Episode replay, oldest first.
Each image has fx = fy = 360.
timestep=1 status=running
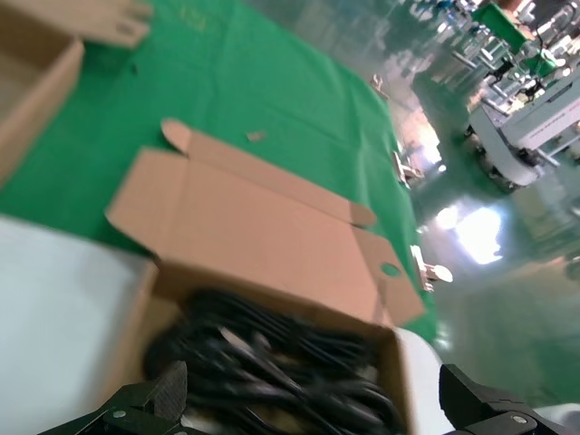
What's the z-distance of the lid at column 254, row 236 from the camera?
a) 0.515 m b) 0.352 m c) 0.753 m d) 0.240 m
b)
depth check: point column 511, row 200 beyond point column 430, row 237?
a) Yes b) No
a)
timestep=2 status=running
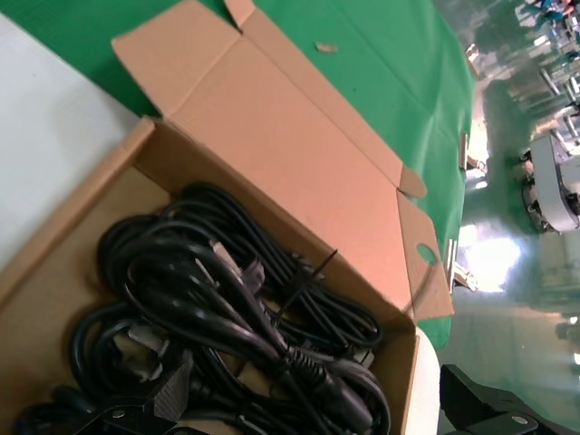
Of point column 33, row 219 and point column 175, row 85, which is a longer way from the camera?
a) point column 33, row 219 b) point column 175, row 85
b)
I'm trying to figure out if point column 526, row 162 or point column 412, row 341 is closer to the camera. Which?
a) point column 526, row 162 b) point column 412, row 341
b)
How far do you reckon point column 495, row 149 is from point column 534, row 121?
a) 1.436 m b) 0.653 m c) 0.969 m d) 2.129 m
a)
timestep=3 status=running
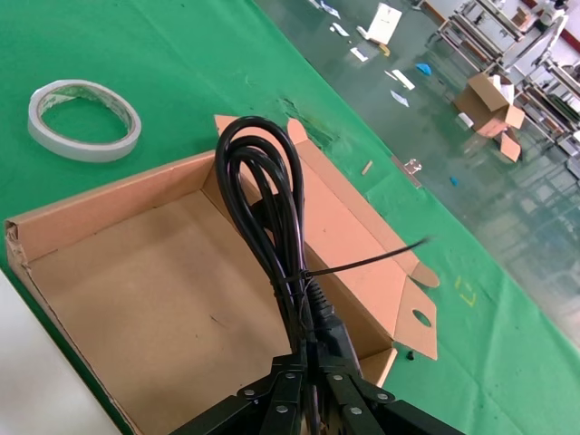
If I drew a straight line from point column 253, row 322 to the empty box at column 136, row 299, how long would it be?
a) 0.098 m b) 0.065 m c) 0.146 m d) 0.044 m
a)
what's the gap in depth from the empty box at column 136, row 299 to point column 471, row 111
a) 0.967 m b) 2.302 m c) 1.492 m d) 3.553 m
d)
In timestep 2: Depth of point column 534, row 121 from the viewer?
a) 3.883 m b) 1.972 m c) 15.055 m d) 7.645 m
a)
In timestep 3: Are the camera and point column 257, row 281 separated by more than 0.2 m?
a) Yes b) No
a)
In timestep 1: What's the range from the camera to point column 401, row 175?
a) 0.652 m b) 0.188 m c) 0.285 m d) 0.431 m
a)
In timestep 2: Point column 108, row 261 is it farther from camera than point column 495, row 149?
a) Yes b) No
b)
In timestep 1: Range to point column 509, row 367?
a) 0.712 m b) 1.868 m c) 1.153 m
b)
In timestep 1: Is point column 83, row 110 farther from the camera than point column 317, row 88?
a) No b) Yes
a)
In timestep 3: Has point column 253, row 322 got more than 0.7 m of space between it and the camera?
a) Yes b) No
b)
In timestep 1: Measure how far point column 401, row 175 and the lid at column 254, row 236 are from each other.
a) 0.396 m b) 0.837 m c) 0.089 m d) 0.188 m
a)
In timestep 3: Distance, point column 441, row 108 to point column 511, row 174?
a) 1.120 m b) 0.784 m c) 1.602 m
a)
